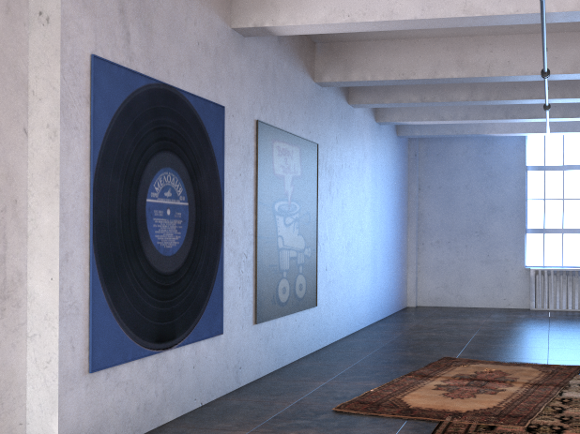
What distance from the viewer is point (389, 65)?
1042cm

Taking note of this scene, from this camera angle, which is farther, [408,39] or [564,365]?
[408,39]

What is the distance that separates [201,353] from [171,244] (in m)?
1.15

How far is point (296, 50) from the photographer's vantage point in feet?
32.7

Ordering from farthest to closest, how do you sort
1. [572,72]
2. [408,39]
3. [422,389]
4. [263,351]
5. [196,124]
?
[408,39], [572,72], [263,351], [422,389], [196,124]

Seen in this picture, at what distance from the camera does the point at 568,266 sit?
16.8 metres

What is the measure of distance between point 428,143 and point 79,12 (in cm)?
1282

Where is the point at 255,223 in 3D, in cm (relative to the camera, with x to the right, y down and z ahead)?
(-35, 7, 866)

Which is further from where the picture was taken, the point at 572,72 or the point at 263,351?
the point at 572,72

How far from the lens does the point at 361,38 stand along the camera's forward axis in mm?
10415

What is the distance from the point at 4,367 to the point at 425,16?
4.60 m

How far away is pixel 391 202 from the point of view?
15.7 meters

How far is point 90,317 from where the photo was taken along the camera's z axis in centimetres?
563

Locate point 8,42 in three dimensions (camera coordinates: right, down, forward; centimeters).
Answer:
(-169, -105, 524)

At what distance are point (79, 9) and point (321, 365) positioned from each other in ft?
17.6

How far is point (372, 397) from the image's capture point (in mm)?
7495

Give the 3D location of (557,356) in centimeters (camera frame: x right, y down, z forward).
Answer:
(336, 175, 1013)

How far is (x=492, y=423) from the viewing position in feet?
21.2

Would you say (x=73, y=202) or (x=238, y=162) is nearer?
(x=73, y=202)

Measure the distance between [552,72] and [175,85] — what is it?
5048mm

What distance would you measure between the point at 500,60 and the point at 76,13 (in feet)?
19.6

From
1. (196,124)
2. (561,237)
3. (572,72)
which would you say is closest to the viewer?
(196,124)

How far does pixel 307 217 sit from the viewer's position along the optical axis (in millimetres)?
10373
